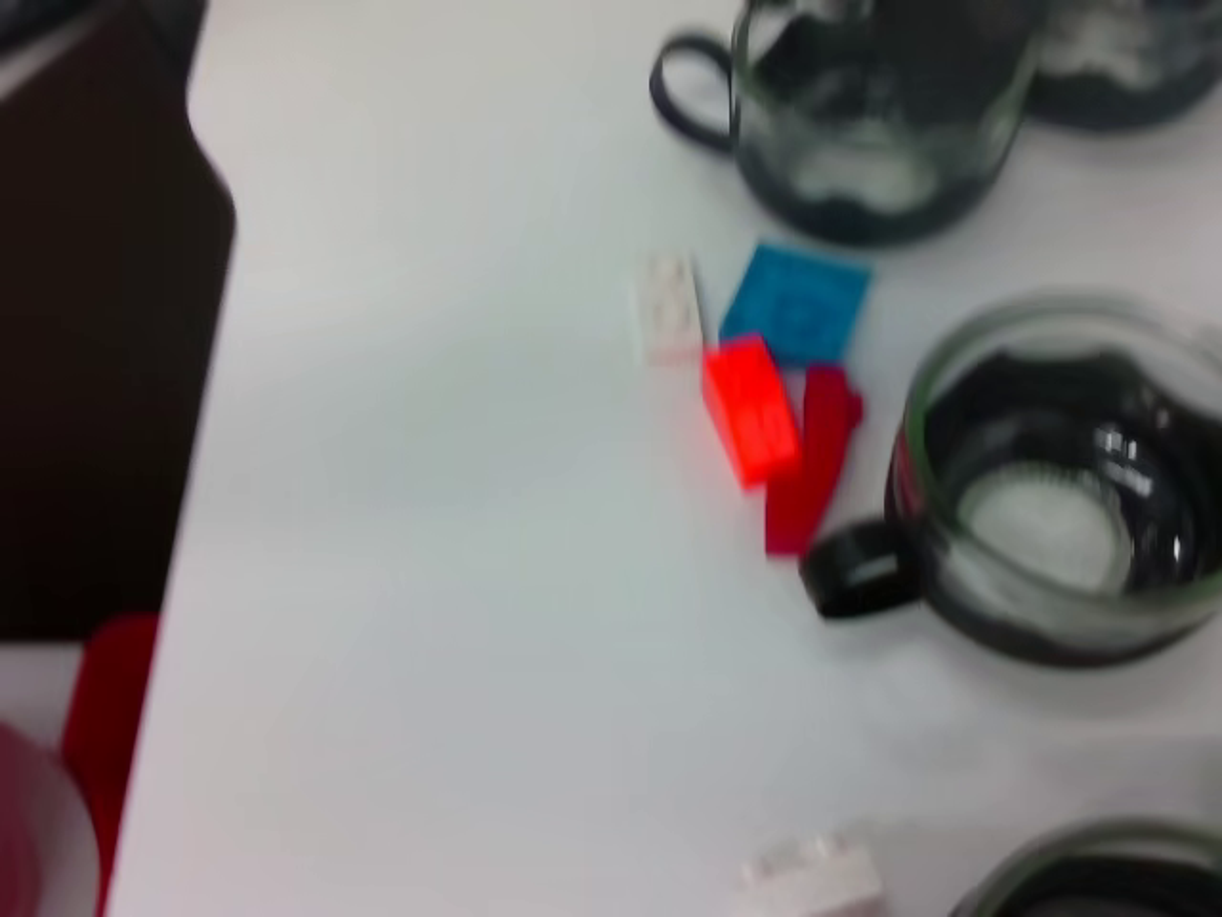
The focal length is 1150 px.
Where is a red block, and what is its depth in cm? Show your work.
Position in the image: (751, 411)
Edges: (714, 423), (786, 397)
Apparent span = sqrt((786 - 714)^2 + (423 - 397)^2) = 77 px
Physical span ≈ 1.8 cm
Distance = focal length * physical span / apparent span = 1150 * 1.8 / 77 = 26.9 cm
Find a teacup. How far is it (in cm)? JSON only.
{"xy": [1053, 507], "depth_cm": 27.4}
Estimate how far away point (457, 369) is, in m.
0.31
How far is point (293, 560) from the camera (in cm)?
28.0
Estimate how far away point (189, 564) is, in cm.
28.1
